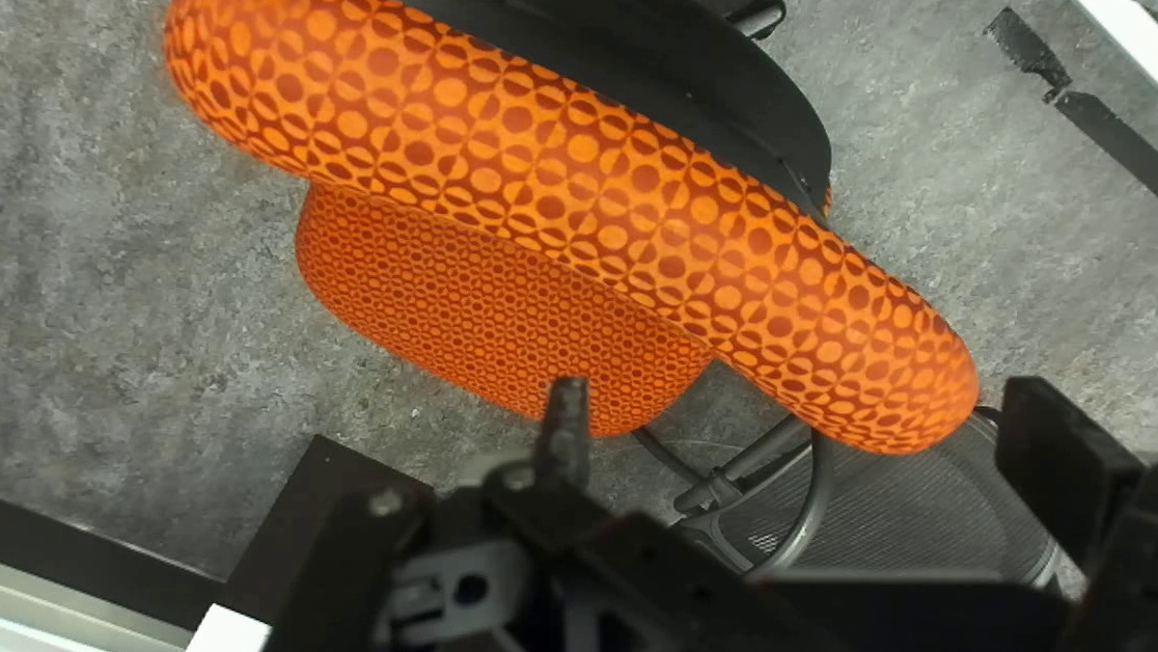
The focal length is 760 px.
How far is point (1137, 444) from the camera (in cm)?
154.8
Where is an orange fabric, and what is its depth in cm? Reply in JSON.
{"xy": [366, 98], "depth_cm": 32.1}
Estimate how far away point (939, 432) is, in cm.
40.7
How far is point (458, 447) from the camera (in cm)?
164.5
